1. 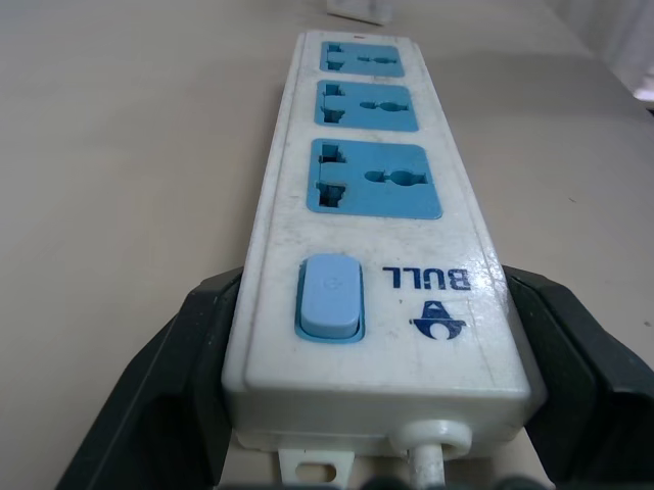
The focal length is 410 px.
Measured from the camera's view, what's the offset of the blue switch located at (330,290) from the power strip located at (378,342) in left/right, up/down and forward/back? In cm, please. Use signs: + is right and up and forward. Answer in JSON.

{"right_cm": -0.9, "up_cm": 0.9, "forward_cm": 0.4}

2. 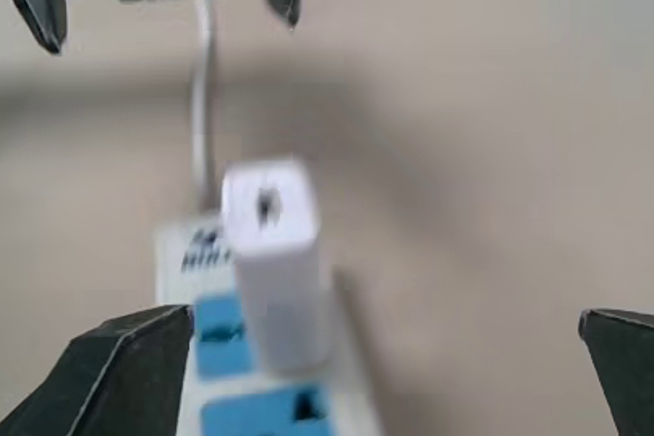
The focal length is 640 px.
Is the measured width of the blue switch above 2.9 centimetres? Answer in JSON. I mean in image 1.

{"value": false}

